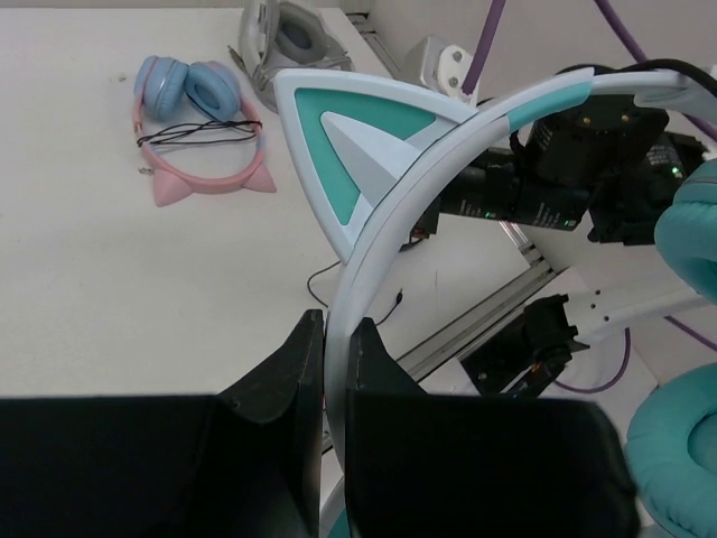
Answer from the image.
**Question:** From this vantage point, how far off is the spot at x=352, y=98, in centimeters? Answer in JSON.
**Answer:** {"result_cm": 11.7}

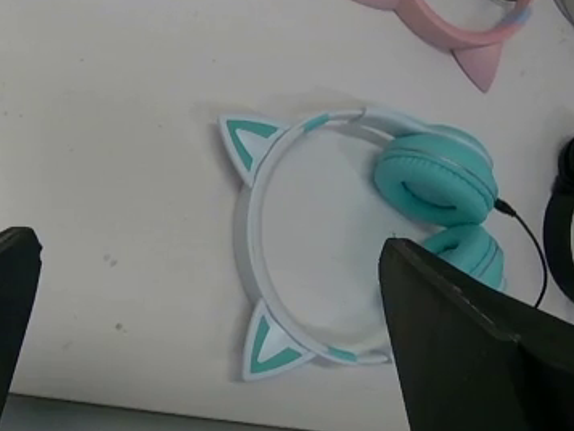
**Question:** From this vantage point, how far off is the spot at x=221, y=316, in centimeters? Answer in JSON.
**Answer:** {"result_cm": 42.1}

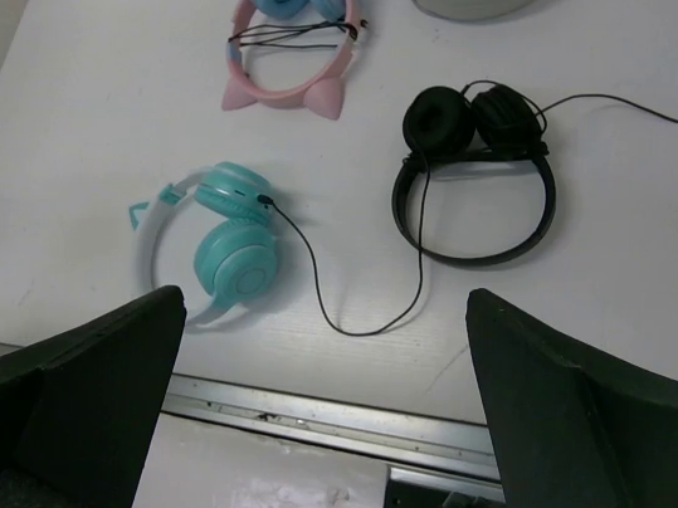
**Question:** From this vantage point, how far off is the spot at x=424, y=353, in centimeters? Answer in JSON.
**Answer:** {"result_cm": 45.5}

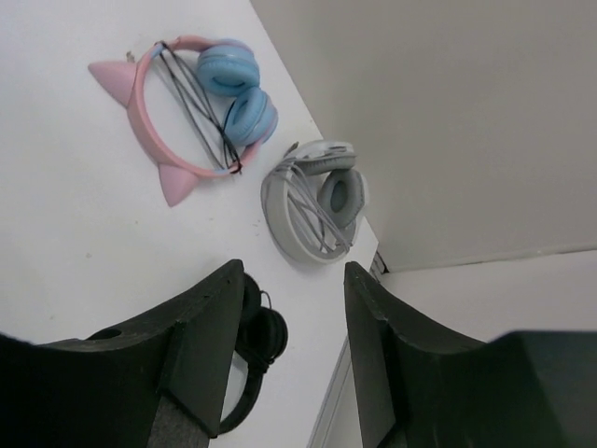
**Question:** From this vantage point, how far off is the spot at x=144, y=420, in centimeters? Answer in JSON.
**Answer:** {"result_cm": 6.4}

